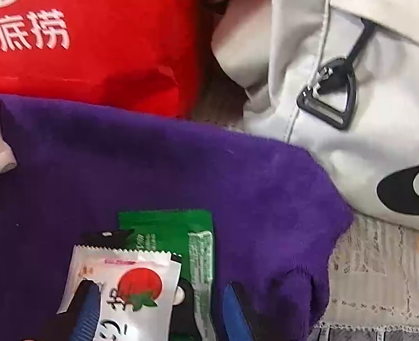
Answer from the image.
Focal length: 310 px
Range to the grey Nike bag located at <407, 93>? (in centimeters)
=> 13.7 centimeters
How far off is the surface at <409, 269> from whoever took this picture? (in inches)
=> 7.0 inches
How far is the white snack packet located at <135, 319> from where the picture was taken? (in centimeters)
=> 12.8 centimeters
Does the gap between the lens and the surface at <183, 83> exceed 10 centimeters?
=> Yep
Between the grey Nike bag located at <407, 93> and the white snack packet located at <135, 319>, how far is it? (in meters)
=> 0.179 meters
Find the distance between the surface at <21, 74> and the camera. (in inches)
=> 7.4 inches
